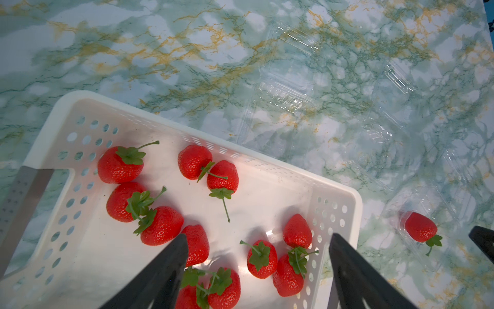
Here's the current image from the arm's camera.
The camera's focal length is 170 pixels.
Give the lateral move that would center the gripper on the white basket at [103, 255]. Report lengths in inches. 7.0 inches to the left
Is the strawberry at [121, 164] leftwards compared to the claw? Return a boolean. True
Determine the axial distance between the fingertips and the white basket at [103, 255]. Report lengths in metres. ~0.064 metres
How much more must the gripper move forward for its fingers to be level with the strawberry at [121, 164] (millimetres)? ~94 millimetres
